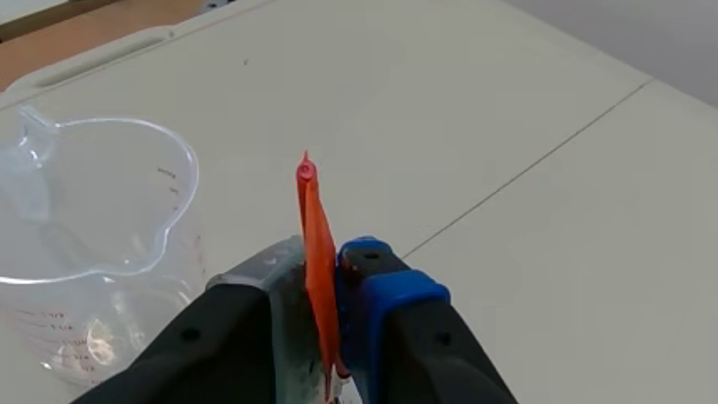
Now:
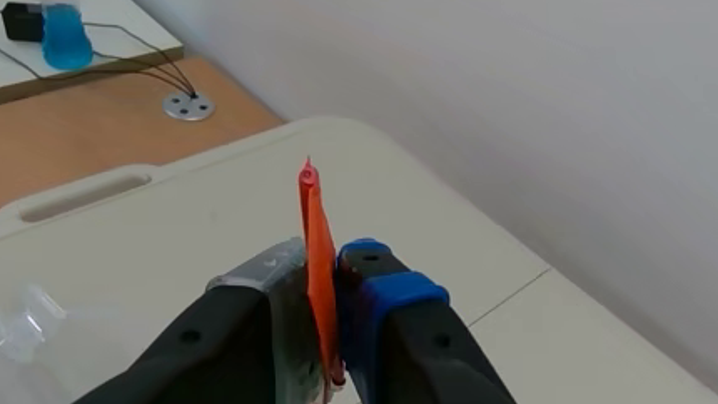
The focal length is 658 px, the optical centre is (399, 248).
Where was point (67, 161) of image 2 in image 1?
hidden
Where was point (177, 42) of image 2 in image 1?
out of view
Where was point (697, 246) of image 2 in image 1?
out of view
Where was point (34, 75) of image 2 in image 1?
out of view
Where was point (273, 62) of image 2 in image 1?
out of view
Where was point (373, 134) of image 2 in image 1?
out of view
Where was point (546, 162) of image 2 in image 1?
out of view
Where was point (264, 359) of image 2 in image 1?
on the gripper
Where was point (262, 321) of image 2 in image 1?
on the gripper
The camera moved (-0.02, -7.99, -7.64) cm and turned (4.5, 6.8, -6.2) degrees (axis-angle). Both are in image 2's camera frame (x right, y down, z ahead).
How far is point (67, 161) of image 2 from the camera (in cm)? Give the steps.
In image 1: hidden, so can't triangulate
Estimated depth: about 84.4 cm
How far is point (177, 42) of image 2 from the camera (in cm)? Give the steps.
In image 1: out of view, so can't triangulate
Estimated depth: about 107.7 cm
